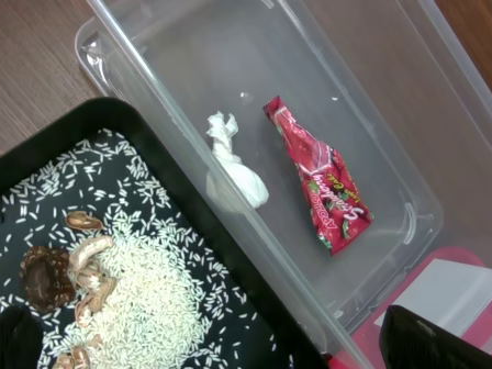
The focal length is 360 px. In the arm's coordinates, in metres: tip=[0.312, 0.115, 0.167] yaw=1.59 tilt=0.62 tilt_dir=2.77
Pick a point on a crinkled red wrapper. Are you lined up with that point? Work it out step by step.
Crinkled red wrapper: at (319, 181)
Spot straight below the gripper: (146, 267)
Gap right in the picture ≈ 0.133 m
Gap up in the picture ≈ 0.068 m
Picture right, in the arm's axes = (cos(yaw), sin(yaw)) = (cos(1.59), sin(1.59)) = (-0.019, 1.000)
Picture up, in the arm's axes = (-sin(yaw), cos(yaw)) = (-1.000, -0.019)
Move = gap right × picture right + gap up × picture up = 0.133 × (-0.019, 1.000) + 0.068 × (-1.000, -0.019) = (-0.071, 0.132) m
New position = tip + move = (0.312, 0.115) + (-0.071, 0.132) = (0.241, 0.247) m
Distance to move = √((-0.071)² + 0.132²) = 0.150 m
Lined up (within 0.02 m)? 0.150 ≥ 0.02, so no
